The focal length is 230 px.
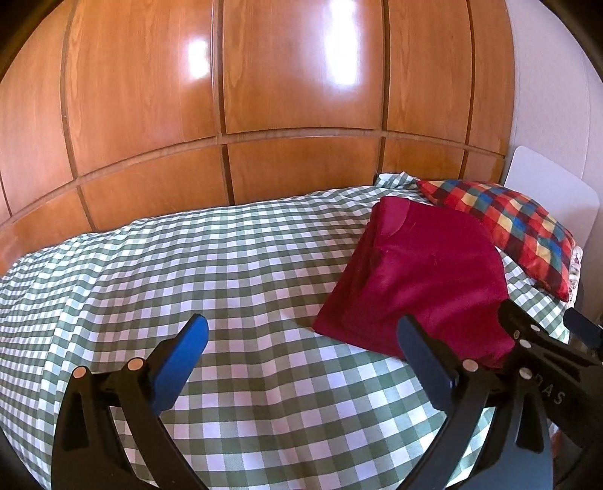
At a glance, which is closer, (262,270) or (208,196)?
(262,270)

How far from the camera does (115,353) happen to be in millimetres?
190

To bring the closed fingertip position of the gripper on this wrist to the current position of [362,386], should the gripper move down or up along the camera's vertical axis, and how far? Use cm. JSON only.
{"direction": "down", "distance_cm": 8.4}

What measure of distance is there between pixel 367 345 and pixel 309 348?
5.7 centimetres

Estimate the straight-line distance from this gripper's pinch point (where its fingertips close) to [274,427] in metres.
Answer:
0.111

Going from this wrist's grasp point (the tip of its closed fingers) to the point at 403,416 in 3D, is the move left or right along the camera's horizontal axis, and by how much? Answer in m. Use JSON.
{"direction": "right", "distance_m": 0.088}

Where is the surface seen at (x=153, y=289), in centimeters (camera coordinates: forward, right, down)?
(27.5, -20.5, 4.9)

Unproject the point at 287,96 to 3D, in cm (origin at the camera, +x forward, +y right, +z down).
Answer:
(43.2, -3.1, -34.9)

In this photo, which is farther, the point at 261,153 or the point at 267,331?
the point at 261,153

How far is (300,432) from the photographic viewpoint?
148 millimetres

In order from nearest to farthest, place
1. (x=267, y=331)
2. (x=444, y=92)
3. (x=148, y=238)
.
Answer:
(x=267, y=331) < (x=148, y=238) < (x=444, y=92)

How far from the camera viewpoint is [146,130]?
14.91 inches

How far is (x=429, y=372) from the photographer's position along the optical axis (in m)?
0.075

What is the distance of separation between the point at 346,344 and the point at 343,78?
54.9 centimetres

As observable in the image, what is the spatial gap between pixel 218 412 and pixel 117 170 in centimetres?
55.8

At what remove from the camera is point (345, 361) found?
0.666ft

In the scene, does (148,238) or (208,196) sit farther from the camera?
(208,196)

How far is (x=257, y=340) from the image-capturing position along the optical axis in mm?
227

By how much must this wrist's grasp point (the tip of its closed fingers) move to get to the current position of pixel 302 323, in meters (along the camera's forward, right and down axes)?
(0.112, 0.001, 0.040)

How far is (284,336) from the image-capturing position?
9.05 inches

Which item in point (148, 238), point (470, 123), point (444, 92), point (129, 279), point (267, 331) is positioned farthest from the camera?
point (470, 123)

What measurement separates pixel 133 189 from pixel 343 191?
1.700 ft

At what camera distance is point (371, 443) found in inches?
5.33

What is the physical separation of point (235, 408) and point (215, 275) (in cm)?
18.4

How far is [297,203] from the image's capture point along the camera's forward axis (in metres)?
0.485

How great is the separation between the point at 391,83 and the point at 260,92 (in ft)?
1.109

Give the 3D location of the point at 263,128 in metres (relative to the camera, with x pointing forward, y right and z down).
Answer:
(0.463, -0.085, -0.281)
